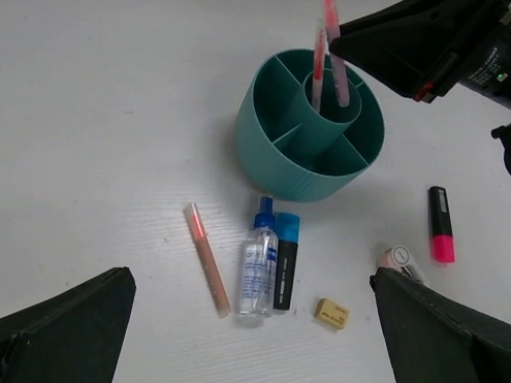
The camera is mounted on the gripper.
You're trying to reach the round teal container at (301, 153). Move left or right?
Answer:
Right.
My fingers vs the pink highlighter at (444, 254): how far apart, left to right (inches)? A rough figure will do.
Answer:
9in to the right.
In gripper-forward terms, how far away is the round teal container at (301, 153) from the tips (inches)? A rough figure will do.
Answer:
10in.
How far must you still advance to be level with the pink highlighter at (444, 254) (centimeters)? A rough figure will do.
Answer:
21cm.
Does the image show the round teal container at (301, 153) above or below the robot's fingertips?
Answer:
Above.
